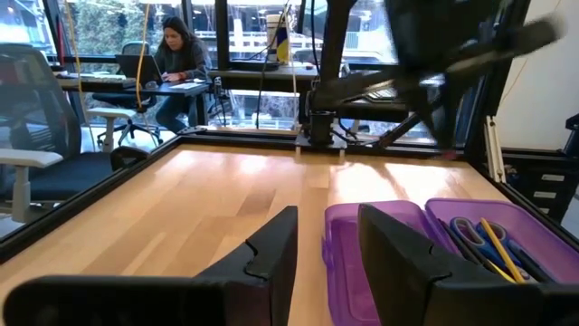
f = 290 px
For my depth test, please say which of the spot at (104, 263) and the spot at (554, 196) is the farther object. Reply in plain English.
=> I'd go with the spot at (554, 196).
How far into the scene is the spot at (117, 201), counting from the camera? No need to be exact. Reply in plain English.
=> Depth: 48 cm.
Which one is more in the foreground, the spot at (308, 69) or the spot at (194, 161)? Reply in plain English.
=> Going with the spot at (194, 161).
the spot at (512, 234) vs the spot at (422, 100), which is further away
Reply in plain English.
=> That's the spot at (512, 234).
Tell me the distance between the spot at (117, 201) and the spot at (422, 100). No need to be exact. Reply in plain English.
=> Somewhere around 48 cm.
